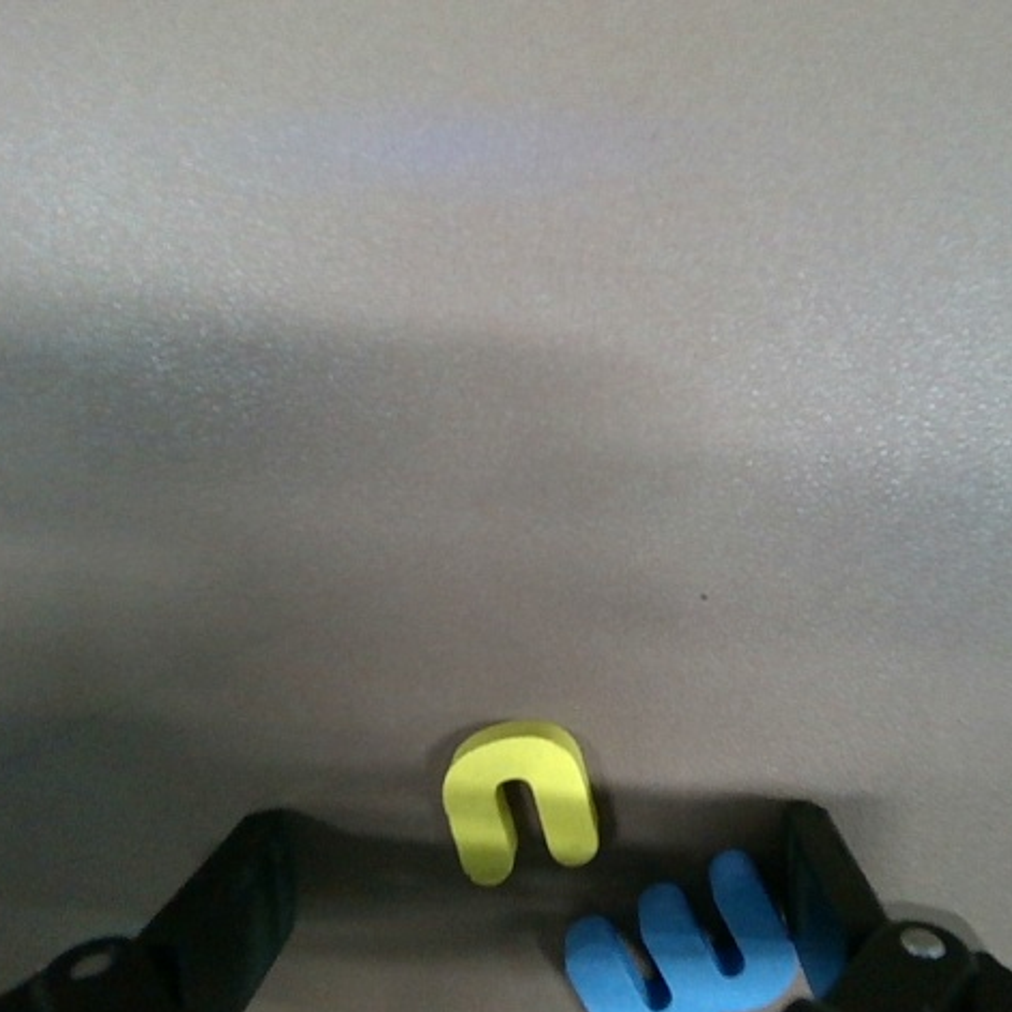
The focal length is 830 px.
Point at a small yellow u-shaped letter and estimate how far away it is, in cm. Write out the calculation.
Position in the image: (536, 753)
Edge pixels: (448, 815), (590, 782)
Size in the image = sqrt((590 - 448)**2 + (815 - 782)**2) = 146 px
Actual size ~ 2.4 cm
Distance = focal length * actual size / size in the image = 830 * 2.4 / 146 = 13.6 cm
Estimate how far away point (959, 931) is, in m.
0.147
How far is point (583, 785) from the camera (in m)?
0.135
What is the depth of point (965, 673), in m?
0.141
